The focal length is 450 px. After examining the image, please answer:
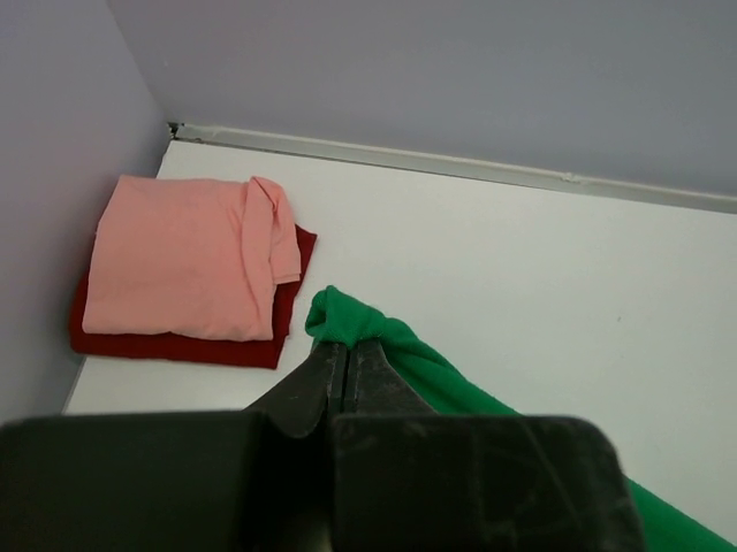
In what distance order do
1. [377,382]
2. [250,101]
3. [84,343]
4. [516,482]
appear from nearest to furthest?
1. [516,482]
2. [377,382]
3. [84,343]
4. [250,101]

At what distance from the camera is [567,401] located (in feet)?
1.73

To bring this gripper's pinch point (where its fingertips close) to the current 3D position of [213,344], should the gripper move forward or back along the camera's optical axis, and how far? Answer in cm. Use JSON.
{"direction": "forward", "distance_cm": 36.2}

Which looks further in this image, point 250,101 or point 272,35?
point 250,101

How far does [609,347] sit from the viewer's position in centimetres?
55.7

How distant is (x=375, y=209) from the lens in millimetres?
627

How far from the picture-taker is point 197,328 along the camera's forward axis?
0.50m

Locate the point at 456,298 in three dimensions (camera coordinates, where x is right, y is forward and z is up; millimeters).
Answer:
(108, 575, -20)

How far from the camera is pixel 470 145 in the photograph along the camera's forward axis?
65.6cm

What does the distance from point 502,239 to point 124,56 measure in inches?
21.38

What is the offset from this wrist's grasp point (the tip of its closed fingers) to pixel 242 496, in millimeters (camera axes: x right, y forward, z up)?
(-5, -113, -1)

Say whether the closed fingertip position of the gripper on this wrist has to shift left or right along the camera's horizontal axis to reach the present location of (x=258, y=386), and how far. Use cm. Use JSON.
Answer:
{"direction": "left", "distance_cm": 12.4}

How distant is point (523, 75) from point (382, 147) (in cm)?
22.3

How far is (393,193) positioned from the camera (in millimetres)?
640

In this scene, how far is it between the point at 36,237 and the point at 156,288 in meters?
0.12

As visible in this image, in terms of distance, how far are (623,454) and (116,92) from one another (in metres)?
0.74

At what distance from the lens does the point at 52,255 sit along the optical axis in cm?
48.7

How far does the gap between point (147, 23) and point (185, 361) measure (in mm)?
407

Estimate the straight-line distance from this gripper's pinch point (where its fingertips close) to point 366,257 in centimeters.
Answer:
44.7

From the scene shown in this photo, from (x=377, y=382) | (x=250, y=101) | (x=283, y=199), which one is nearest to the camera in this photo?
(x=377, y=382)

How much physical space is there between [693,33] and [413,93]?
30.5 cm

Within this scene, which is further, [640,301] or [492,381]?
[640,301]

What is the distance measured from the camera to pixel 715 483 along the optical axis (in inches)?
19.54

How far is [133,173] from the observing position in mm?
616

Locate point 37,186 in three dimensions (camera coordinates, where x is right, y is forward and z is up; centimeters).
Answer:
(-33.9, 45.2, 9.7)

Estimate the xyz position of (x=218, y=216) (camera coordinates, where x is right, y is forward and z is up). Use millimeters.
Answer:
(-188, 550, 81)

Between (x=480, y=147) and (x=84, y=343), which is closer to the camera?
(x=84, y=343)
